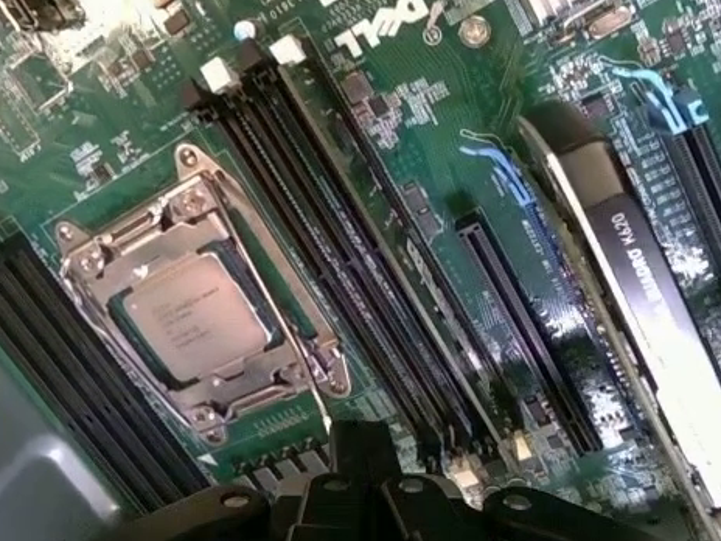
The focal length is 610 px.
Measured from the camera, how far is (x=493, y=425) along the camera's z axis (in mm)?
209

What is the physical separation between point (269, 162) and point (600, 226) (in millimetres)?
105

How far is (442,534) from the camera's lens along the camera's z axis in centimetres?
9.1

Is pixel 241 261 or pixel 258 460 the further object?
pixel 258 460

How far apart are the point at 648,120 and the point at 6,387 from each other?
245 millimetres

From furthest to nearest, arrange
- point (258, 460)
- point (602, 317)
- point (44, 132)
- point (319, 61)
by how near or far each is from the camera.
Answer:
point (258, 460) → point (44, 132) → point (319, 61) → point (602, 317)

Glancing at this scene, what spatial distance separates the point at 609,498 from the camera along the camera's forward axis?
0.228m

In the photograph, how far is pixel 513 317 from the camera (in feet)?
0.632

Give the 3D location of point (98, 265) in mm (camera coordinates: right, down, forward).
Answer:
(-91, -2, 205)

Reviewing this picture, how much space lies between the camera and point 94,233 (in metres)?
0.206

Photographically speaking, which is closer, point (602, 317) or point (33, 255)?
point (602, 317)

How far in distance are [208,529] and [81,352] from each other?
0.156m

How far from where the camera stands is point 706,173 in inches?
6.68

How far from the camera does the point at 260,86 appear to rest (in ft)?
0.545

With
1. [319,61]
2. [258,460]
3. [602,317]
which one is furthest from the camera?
[258,460]

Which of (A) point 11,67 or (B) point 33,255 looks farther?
(B) point 33,255

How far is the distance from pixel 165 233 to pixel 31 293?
0.210ft

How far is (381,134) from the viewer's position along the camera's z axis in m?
0.183

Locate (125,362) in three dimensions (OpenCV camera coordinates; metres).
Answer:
(-0.090, 0.036, 0.229)

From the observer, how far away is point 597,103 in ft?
0.568

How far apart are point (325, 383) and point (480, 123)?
0.339ft

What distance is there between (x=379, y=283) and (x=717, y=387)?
9.9 centimetres

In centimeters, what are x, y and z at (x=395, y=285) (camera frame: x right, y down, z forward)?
(1.1, 0.5, 19.8)
